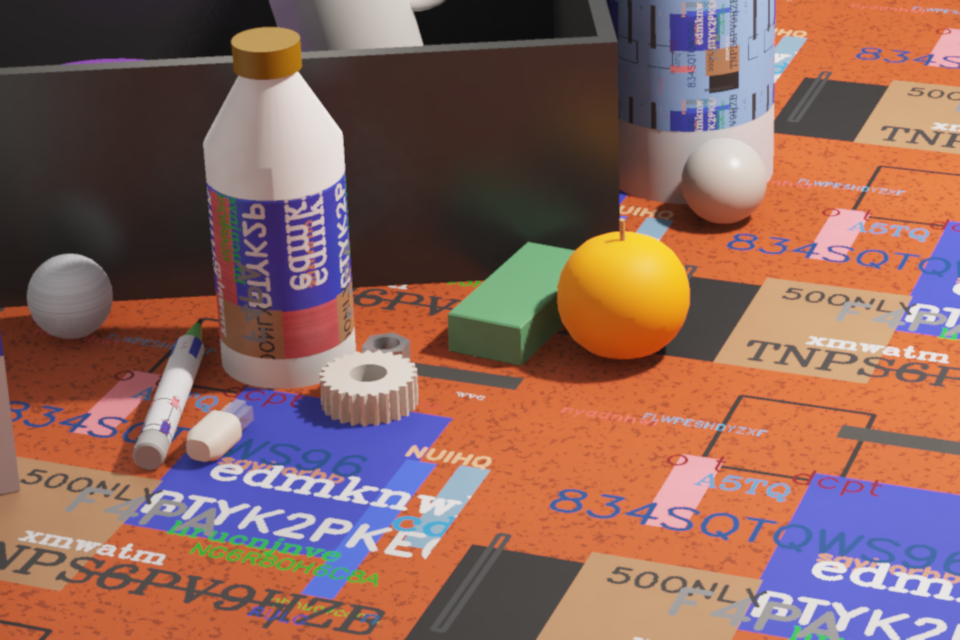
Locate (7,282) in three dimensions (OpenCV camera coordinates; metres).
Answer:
(-0.227, -0.018, 1.345)

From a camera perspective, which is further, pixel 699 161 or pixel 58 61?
pixel 58 61

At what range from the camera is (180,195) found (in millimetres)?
1330

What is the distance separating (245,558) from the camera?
1137mm

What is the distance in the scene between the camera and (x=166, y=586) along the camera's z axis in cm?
112.0

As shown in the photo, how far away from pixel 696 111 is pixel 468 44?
15.2cm

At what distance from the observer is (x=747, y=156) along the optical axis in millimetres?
1388

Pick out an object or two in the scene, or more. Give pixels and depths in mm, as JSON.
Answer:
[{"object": "bottle", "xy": [278, 220], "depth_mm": 1229}, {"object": "box", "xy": [511, 308], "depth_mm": 1286}]

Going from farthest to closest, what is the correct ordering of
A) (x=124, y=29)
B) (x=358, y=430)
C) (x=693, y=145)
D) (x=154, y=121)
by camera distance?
(x=124, y=29)
(x=693, y=145)
(x=154, y=121)
(x=358, y=430)

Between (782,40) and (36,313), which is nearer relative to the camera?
(36,313)

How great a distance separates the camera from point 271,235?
1.23 metres

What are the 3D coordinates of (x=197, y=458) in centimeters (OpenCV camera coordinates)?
(-12.2, 6.0, 120.6)

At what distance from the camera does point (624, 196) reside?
4.733 feet

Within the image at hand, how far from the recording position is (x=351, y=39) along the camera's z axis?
4.616ft

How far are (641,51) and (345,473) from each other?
319mm

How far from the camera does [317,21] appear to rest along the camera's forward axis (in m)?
1.40

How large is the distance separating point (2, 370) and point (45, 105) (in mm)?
186

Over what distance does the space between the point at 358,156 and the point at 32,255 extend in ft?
0.54
